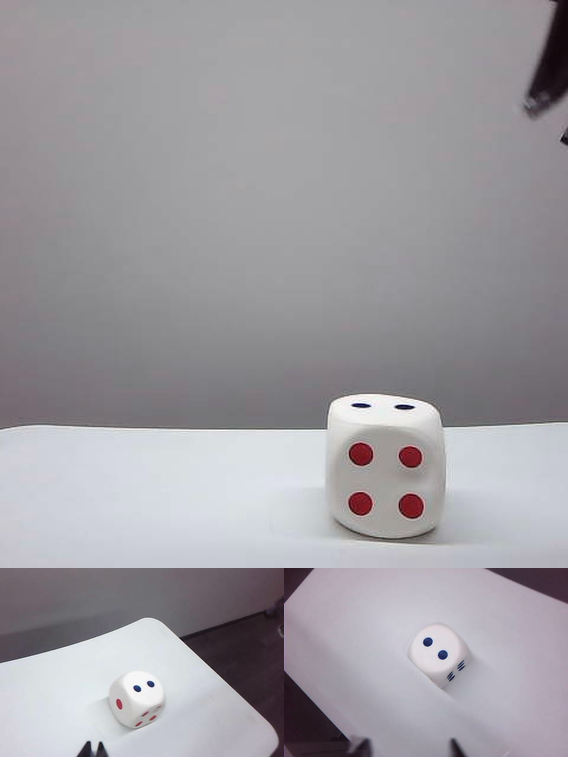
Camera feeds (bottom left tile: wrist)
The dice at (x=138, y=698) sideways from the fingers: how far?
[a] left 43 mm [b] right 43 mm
b
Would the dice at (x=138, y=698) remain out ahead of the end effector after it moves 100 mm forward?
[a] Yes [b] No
a
